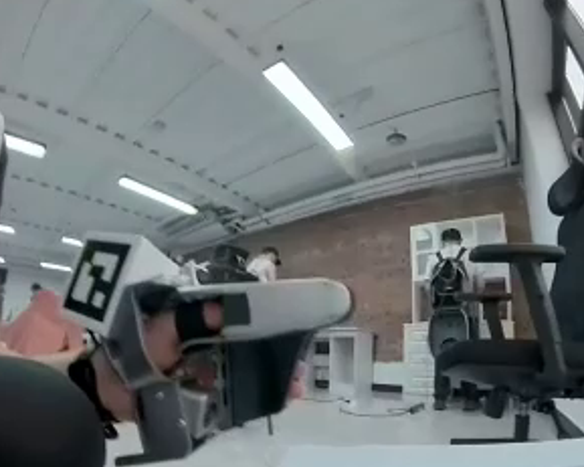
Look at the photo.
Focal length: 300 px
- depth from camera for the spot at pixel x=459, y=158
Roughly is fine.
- Its depth is about 333 centimetres.
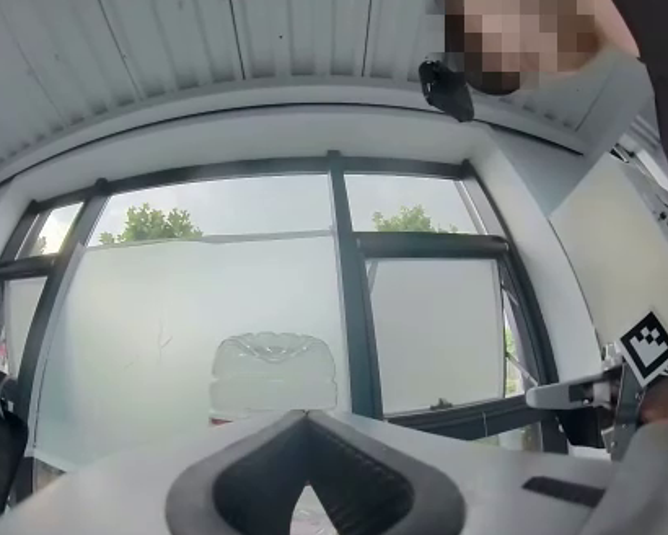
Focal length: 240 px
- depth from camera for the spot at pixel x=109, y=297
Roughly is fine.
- Its depth is about 96 centimetres.
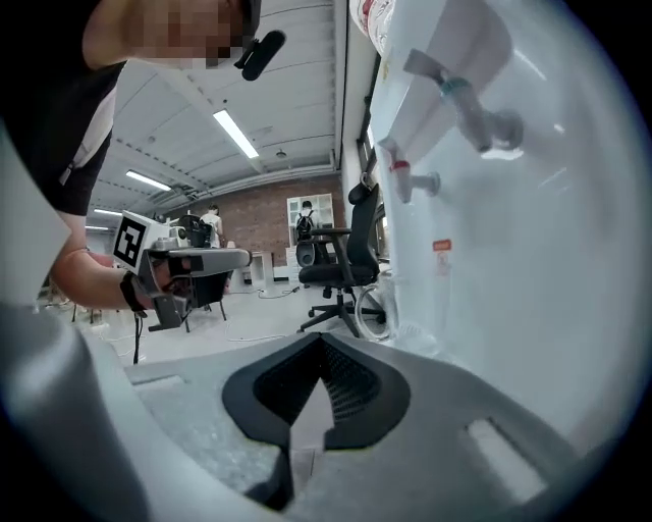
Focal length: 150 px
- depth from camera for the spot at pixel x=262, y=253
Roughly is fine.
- Its depth is about 318 centimetres.
